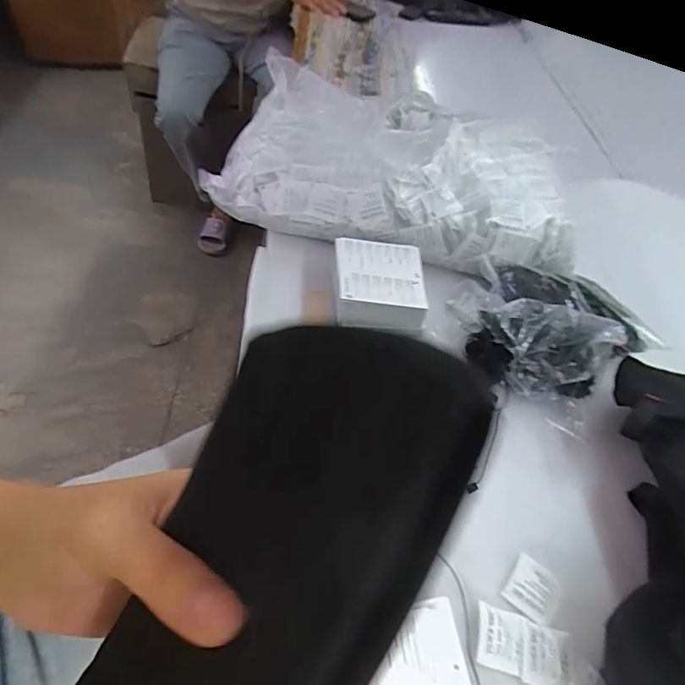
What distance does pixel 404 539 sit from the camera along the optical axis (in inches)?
4.67

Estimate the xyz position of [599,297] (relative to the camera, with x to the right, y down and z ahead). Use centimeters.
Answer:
(28.2, -5.0, 54.3)

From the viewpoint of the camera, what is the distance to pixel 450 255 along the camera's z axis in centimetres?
58.5

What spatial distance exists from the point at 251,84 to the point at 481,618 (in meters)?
1.576

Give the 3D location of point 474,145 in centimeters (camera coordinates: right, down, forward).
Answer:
(17.4, -25.9, 64.9)

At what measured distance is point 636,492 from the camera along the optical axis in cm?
43.0

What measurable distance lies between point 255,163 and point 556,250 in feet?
1.223

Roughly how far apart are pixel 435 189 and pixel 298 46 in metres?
0.901

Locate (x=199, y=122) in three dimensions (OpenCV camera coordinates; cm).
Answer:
(-41.7, -64.1, 143.8)

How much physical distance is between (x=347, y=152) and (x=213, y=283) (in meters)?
1.192

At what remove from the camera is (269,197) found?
57.9cm

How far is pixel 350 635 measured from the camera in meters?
0.121

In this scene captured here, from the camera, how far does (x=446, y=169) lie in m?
0.614

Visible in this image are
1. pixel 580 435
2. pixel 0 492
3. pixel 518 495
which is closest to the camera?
pixel 0 492

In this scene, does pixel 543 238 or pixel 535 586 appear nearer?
pixel 535 586

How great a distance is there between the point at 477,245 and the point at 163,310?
4.021ft

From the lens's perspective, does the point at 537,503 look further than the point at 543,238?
No

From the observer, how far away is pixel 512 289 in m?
0.541

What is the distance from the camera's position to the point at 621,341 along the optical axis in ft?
1.485

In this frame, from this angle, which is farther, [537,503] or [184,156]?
[184,156]

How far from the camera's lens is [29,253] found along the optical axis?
1.626 meters

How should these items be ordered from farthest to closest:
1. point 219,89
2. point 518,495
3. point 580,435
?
point 219,89
point 580,435
point 518,495

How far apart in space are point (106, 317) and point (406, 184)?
3.880ft
